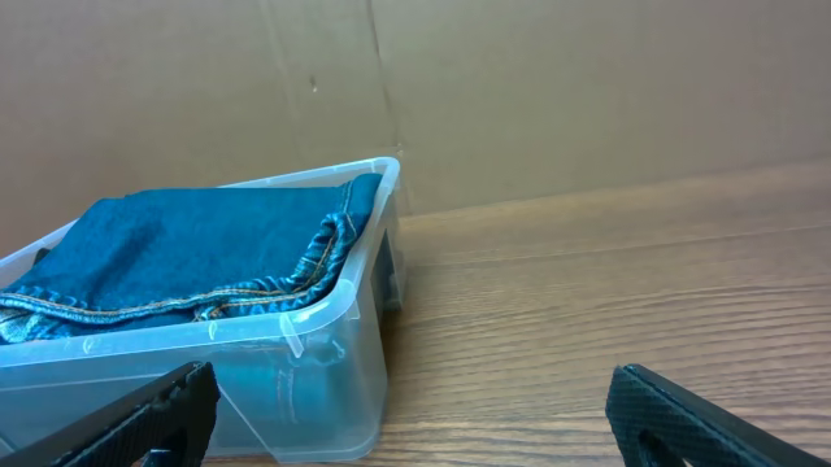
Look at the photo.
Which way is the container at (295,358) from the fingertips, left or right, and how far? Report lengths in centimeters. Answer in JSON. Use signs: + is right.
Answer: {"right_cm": -6.6}
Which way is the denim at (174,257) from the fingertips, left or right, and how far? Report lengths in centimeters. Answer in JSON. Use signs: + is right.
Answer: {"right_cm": -20.1}
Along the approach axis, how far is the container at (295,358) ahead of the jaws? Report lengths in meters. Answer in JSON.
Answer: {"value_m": 0.114}
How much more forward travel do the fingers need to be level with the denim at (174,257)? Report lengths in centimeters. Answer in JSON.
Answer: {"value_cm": 23.9}
